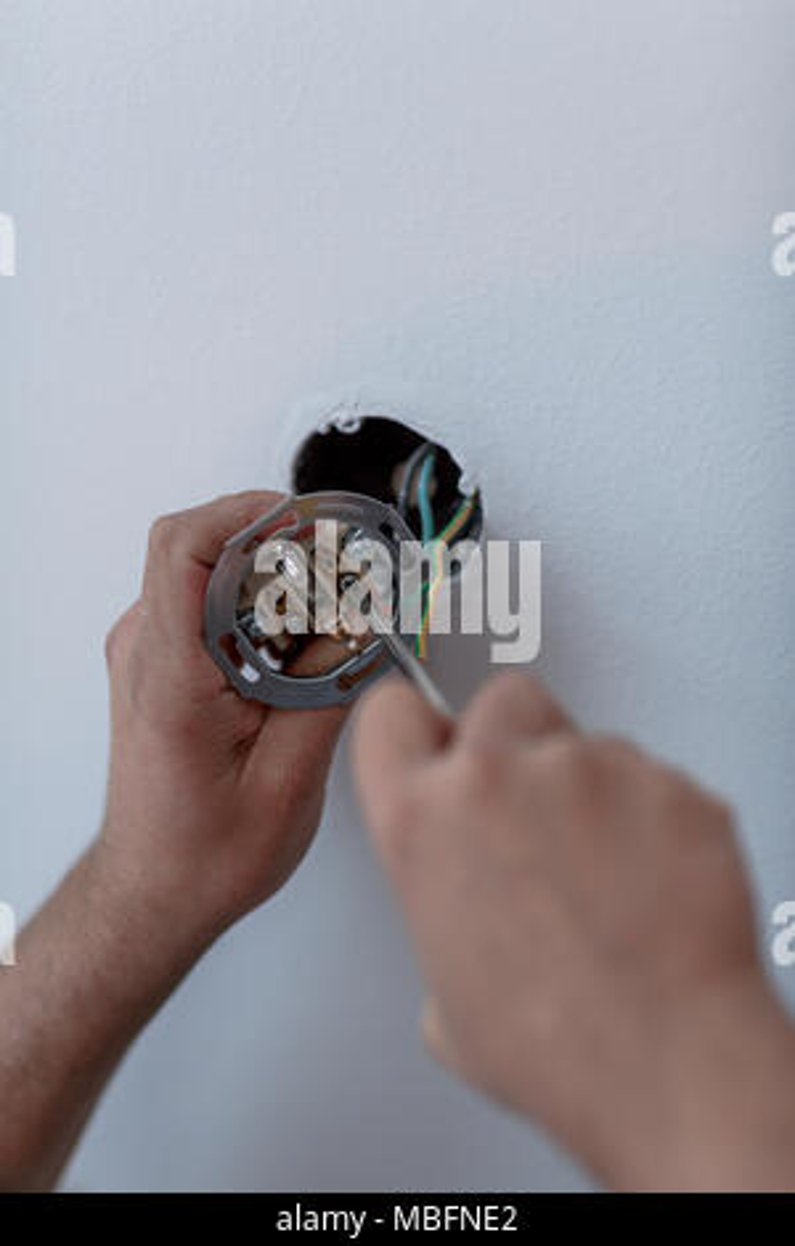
Question: what depth is the hole in wall at (x=388, y=470) at
Measure in centimeters. Return JSON.
Answer: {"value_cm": 62.6}

Question: Longest visible extent of the hole in wall at (x=388, y=470), in centimeters? Return JSON.
Answer: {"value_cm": 6.7}

